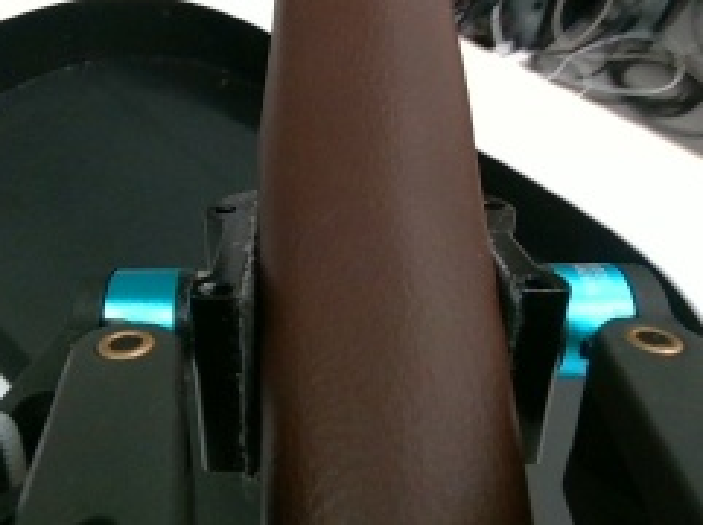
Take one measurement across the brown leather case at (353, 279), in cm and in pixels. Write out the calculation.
Real span ≈ 3.4 cm
Edges: (258, 282), (500, 276)
Span in the image = √((500 − 258)² + (282 − 276)²) = 242 px
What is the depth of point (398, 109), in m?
0.094
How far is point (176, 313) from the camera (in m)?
0.083
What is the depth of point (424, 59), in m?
0.100
